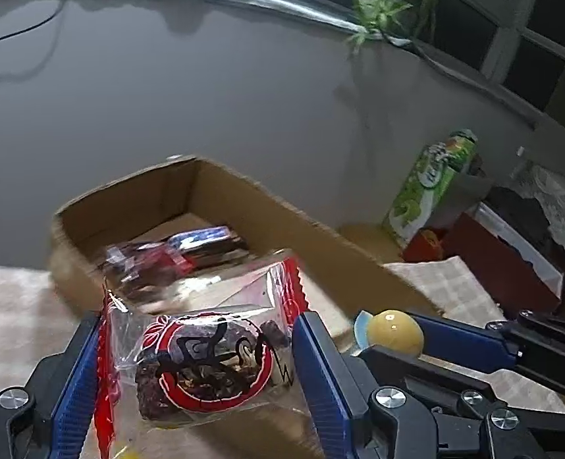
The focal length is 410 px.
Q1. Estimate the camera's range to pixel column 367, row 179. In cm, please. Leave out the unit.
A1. 90.4

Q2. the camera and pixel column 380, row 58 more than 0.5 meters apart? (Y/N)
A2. Y

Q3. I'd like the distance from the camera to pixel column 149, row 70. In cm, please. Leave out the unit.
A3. 55.5

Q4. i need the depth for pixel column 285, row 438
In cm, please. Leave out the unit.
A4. 17.6

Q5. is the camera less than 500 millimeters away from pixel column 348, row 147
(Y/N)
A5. N

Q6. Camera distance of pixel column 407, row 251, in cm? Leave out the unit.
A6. 93.7

